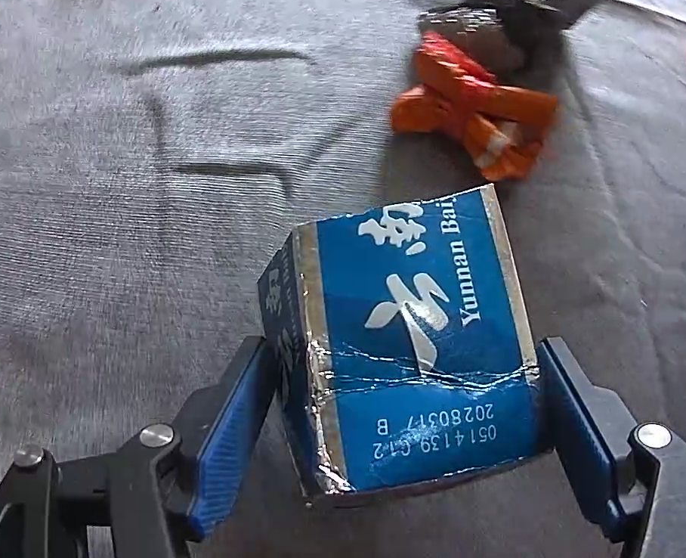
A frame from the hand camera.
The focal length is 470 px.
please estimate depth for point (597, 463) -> Point (597, 463) sits about 7.1 cm away.
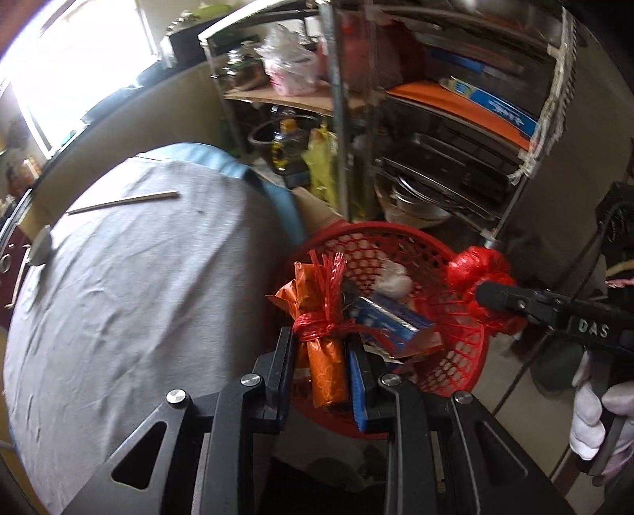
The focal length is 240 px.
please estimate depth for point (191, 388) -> Point (191, 388) sits about 15.8 cm away.
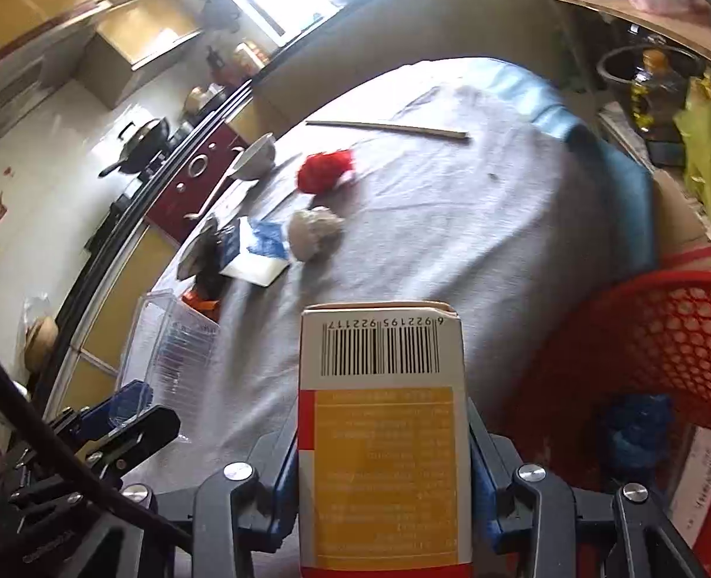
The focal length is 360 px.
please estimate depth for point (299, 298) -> Point (299, 298) sits about 33.5 cm away.
